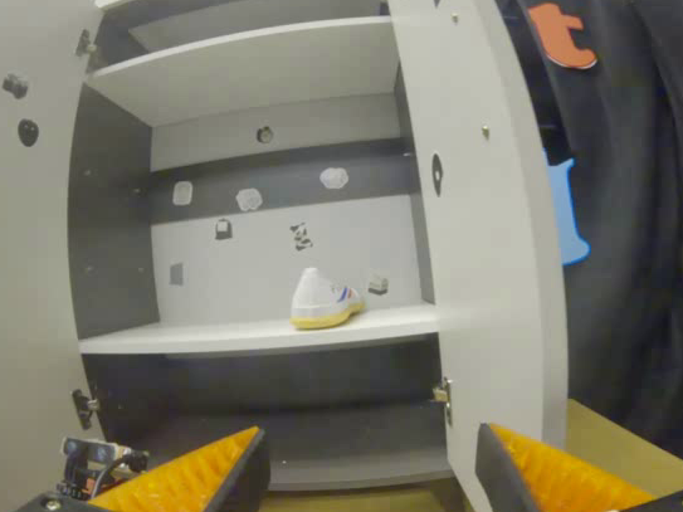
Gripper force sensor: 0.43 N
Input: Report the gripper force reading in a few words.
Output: 0.43 N
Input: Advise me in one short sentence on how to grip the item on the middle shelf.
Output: Grip the shoe gently by its sides so the soft upper isn't crushed.
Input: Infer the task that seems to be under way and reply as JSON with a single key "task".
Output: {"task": "placing a shoe in a cabinet or taking it out"}
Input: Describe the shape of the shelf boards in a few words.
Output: Flat and rectangular.
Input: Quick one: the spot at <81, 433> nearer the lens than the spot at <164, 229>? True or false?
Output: True.
